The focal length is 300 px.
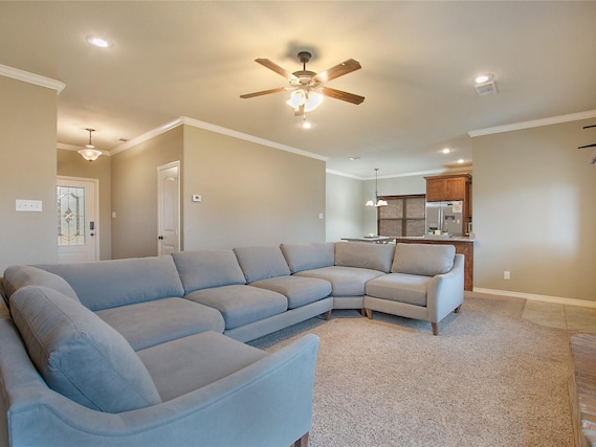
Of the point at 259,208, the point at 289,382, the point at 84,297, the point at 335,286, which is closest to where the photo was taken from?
the point at 289,382

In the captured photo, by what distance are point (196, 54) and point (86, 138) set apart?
4037 mm

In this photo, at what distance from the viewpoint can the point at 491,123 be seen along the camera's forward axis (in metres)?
4.34

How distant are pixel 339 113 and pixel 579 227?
11.7 ft

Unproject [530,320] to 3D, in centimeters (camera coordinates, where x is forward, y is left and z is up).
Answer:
(329, -261, -109)

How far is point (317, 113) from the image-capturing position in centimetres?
419

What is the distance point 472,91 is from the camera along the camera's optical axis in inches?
131

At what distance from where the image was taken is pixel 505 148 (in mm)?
4481

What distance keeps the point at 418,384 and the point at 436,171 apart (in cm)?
744

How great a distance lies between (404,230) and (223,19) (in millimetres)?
8050

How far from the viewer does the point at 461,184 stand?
6701 millimetres

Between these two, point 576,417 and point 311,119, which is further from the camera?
point 311,119

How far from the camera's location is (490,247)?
4.58 m

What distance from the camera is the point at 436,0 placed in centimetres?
200

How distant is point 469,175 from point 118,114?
275 inches

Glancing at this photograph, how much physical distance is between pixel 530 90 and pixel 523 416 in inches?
129

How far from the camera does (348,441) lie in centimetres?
153

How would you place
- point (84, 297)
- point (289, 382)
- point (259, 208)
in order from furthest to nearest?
point (259, 208) → point (84, 297) → point (289, 382)

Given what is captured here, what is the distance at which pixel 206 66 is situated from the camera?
2943 millimetres

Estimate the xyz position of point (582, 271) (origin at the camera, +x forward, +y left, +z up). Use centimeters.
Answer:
(391, -381, -64)

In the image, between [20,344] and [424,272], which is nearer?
[20,344]

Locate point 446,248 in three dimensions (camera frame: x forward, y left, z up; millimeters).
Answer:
(3571, -1790, -301)

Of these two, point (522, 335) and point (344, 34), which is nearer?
point (344, 34)
